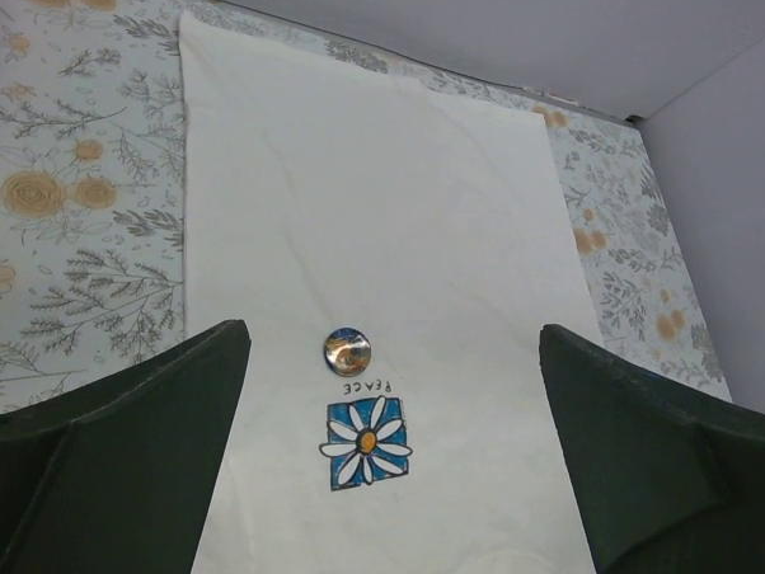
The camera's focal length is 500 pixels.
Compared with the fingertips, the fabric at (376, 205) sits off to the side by twenty-two millimetres to the left.
